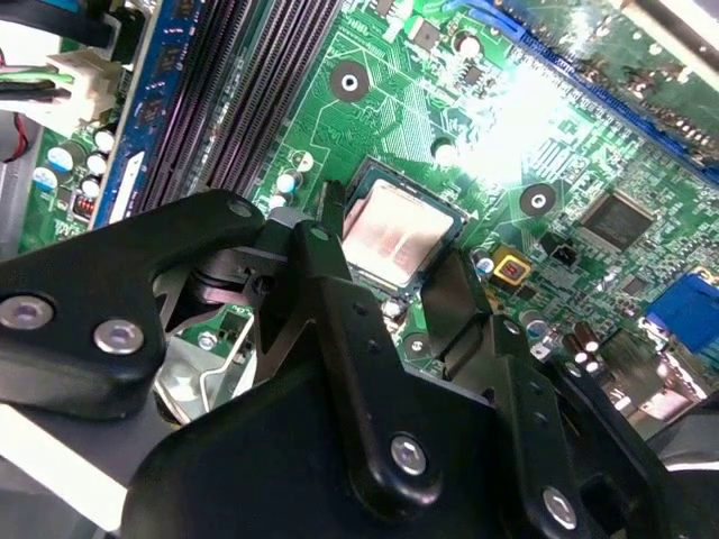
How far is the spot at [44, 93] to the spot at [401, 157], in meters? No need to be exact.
0.10 meters
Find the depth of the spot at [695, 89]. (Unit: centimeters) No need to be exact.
7 centimeters
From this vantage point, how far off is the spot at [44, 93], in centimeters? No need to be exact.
11 centimeters
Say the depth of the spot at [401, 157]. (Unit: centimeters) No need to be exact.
15 centimeters
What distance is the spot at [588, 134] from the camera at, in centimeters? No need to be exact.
14 centimeters
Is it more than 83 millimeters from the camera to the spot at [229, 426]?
no
